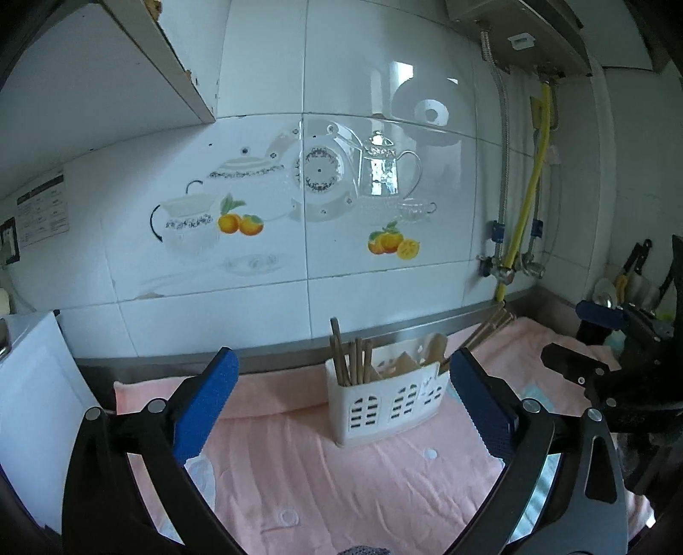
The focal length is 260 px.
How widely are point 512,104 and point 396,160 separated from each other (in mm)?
369

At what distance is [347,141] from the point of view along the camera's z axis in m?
0.352

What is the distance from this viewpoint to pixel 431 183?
41.6cm

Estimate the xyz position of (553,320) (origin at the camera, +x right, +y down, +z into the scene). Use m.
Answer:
(0.588, 0.124, 0.555)

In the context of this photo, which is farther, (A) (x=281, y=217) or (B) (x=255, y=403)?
(B) (x=255, y=403)

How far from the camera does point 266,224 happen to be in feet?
1.171

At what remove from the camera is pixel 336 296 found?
432 mm

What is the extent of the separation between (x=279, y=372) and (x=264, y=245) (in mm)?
206

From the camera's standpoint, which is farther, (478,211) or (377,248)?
(478,211)

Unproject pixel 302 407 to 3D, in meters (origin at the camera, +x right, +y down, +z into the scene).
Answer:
(-0.072, 0.227, 0.412)

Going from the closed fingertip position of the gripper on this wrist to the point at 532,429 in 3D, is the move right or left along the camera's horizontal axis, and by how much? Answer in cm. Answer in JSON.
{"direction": "right", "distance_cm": 5.5}

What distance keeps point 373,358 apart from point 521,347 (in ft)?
1.388

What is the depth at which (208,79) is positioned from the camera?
0.668 ft

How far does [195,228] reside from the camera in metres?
0.324

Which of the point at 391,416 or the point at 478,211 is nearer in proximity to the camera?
the point at 391,416

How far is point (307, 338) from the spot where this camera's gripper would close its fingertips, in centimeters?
32.5

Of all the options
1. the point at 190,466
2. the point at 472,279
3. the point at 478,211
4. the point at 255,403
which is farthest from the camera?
the point at 472,279

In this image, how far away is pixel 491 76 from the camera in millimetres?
376

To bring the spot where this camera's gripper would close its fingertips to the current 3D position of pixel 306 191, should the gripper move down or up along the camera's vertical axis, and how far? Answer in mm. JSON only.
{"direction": "up", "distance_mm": 156}

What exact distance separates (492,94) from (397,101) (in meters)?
0.253

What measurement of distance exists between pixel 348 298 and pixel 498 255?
327 millimetres

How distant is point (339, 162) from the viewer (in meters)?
0.360

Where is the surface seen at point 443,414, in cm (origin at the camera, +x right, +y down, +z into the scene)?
(17.6, 24.6, 39.6)

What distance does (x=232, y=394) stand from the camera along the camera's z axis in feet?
1.247

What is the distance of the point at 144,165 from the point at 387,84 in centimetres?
38.8

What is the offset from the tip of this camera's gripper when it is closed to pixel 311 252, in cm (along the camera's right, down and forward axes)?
(-4.8, -7.0, 26.3)

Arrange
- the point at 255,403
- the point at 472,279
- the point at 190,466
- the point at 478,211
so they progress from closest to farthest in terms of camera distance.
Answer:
the point at 190,466 → the point at 255,403 → the point at 478,211 → the point at 472,279
